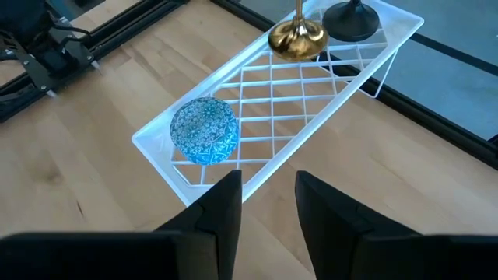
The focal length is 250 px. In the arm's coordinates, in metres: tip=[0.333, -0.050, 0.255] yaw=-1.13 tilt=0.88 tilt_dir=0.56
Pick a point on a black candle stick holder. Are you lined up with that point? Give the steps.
Black candle stick holder: at (350, 18)
Going straight down, the gripper lands at: (283, 248)
Offset right in the image ≈ 0.099 m
Offset up in the image ≈ 0.241 m
Image right, in the arm's axes = (cos(yaw), sin(yaw)) = (cos(-1.13), sin(-1.13)) = (0.427, -0.904)
Image up, in the arm's axes = (-sin(yaw), cos(yaw)) = (0.904, 0.427)
Move = offset right × image right + offset up × image up = 0.099 × (0.427, -0.904) + 0.241 × (0.904, 0.427) = (0.260, 0.013) m
Goal = tip + move = (0.333, -0.050) + (0.260, 0.013) = (0.593, -0.037) m
Length of the move = √(0.260² + 0.013²) = 0.260 m
Lined up (within 0.02 m)? 0.260 ≥ 0.02, so no
